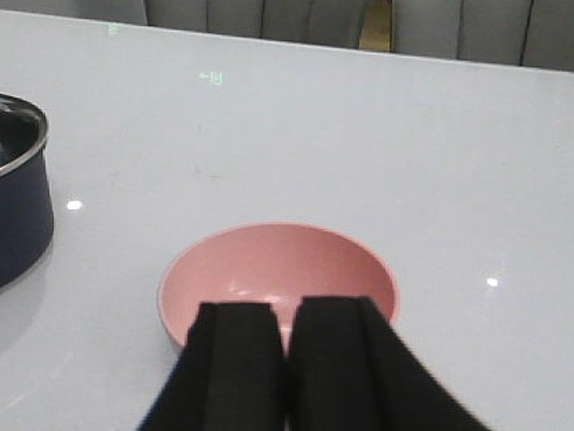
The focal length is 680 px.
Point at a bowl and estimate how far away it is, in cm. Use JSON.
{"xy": [263, 263], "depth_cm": 43.9}
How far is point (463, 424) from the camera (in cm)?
8.2
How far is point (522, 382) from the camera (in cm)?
39.8
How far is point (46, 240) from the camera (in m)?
0.506
